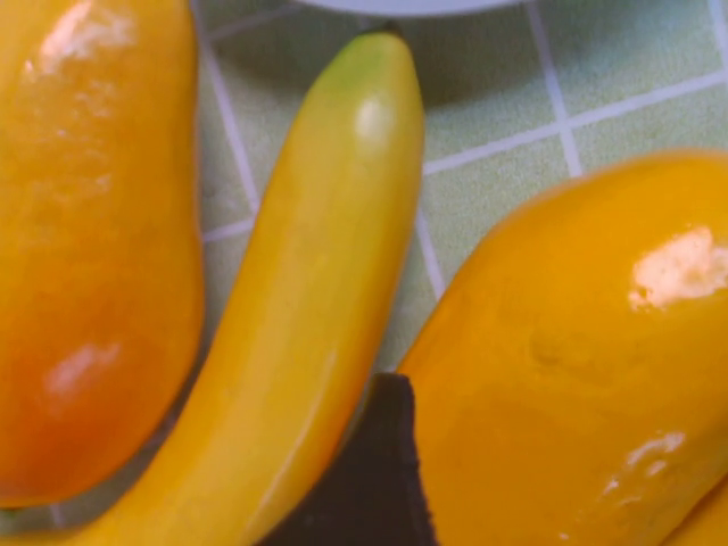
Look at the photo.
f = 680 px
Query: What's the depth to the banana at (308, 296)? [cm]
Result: 14.7 centimeters
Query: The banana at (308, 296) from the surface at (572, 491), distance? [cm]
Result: 6.5 centimeters
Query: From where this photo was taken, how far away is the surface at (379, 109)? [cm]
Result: 14.5 centimeters
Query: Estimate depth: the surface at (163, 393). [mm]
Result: 156 millimeters
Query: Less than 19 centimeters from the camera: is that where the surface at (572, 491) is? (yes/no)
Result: yes
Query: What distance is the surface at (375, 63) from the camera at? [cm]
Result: 14.7 centimeters
